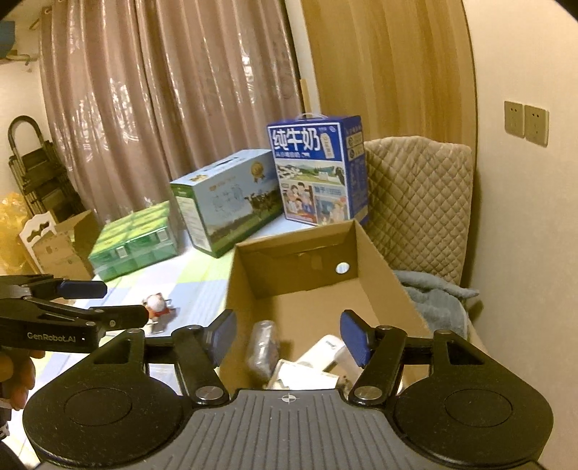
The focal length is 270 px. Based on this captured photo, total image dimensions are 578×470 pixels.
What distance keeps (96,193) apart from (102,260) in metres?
1.42

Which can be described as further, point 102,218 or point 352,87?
point 102,218

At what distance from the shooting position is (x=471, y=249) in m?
0.83

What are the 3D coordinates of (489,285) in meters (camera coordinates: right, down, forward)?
(0.685, 0.121, 0.729)

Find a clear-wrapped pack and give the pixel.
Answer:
(262,349)

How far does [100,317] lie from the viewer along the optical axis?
152 mm

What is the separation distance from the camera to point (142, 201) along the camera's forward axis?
5.571ft

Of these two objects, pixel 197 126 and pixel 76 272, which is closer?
pixel 76 272

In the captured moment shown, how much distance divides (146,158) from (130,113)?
1.083 feet

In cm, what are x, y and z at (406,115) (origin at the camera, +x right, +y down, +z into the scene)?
(33.4, -37.9, 64.4)

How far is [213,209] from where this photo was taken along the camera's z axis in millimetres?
636

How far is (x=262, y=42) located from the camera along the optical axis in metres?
1.19

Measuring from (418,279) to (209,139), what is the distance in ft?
4.54

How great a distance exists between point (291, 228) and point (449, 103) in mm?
615

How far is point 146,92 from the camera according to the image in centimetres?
127.8

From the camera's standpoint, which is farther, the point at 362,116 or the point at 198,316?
the point at 362,116

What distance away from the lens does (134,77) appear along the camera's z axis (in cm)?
123.4

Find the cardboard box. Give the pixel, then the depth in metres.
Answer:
(379, 289), 0.387 metres

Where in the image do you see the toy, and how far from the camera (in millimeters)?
(157, 306), 490 millimeters

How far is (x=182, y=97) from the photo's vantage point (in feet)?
4.32
